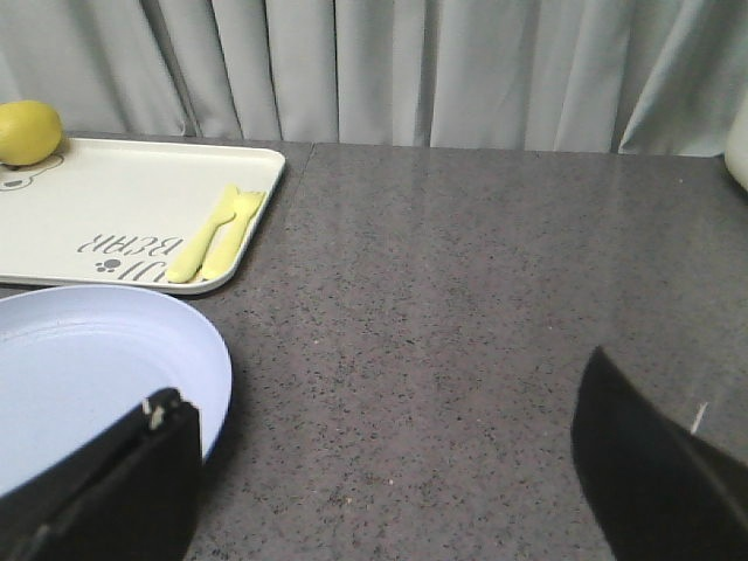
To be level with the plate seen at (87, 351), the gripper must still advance 24.7 centimeters.
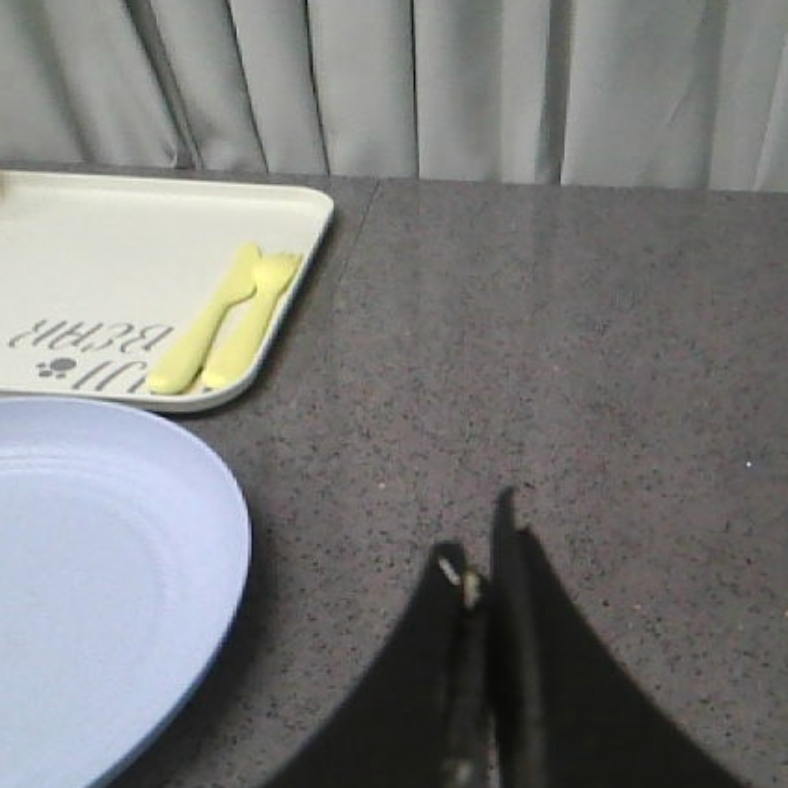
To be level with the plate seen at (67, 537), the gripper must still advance 23.5 centimeters.
